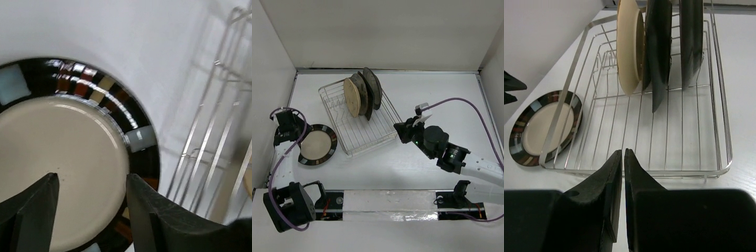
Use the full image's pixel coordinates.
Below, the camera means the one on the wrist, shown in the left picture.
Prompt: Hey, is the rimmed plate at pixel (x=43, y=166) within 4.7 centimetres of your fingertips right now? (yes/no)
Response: no

